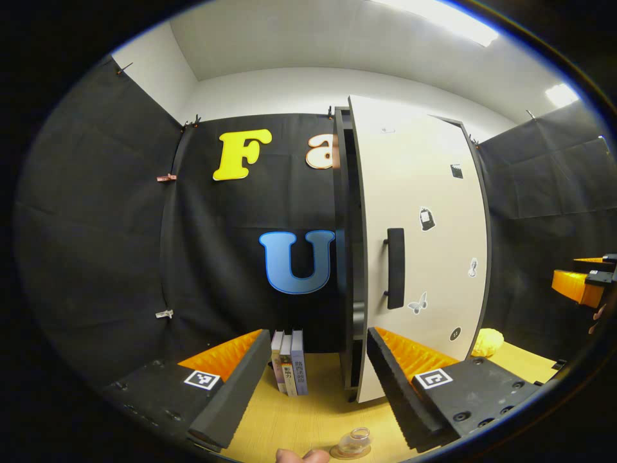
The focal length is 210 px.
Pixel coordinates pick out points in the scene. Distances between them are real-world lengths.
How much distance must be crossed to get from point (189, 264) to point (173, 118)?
91.4 cm

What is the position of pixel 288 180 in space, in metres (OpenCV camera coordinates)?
(-0.097, -0.274, 0.942)

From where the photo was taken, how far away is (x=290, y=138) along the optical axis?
97.5 centimetres

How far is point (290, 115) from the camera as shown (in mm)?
994

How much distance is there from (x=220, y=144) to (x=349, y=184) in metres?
0.853

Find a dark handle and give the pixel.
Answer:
(395, 268)

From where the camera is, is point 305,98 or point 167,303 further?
point 305,98

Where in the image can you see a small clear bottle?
(353, 440)

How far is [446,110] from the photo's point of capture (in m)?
1.049

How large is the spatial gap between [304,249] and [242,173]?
1.681ft

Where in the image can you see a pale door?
[421, 244]

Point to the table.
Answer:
(300, 418)

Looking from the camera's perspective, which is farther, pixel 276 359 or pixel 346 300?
pixel 276 359

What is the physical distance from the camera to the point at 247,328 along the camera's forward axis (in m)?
0.842

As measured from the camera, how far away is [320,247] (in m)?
0.886

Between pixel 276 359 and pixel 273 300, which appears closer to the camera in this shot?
pixel 276 359

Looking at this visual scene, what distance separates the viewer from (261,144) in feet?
3.142

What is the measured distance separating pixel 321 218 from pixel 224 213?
0.451m

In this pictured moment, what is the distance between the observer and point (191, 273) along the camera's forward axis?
0.843 metres

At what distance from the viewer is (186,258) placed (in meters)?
0.845

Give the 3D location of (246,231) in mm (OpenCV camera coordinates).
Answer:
(-279, -2, 895)
